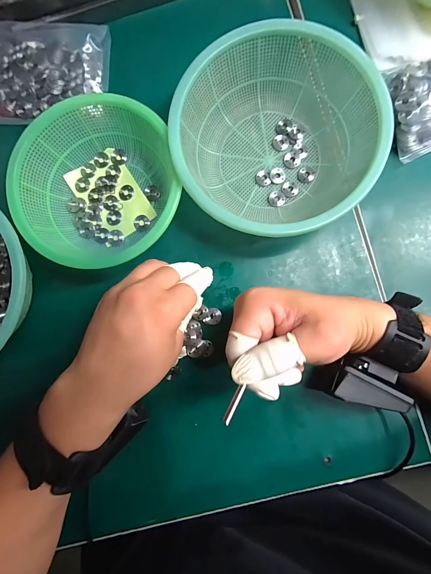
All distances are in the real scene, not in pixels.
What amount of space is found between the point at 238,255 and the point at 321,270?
8.8 cm

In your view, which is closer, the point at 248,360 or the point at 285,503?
the point at 248,360

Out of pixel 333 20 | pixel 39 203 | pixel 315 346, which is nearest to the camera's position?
pixel 315 346

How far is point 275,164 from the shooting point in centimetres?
30.4

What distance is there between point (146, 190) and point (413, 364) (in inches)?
11.59

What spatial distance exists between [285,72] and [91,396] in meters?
0.347

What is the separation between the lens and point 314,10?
0.324 meters

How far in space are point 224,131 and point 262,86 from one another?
2.32 inches

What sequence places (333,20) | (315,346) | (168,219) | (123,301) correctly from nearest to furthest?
(315,346), (123,301), (168,219), (333,20)

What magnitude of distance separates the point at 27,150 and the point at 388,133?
1.080ft

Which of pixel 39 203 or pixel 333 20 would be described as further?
pixel 333 20

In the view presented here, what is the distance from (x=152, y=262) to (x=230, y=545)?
0.810 ft

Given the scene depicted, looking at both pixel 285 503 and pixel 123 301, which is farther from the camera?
pixel 285 503

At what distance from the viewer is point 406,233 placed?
0.293 metres

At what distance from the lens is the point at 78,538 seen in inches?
10.10

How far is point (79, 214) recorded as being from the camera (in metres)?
0.309

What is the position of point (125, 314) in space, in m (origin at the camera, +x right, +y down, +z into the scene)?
(-0.065, 0.019, 0.202)

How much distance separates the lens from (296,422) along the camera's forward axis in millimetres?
280

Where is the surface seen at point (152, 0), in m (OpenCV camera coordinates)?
(-0.072, -0.328, 0.321)

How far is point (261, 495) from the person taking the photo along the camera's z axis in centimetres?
27.0

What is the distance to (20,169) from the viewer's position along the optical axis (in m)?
0.271

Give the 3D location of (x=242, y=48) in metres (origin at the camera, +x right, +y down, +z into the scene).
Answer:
(0.025, -0.222, 0.262)

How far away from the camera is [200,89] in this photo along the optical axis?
266mm
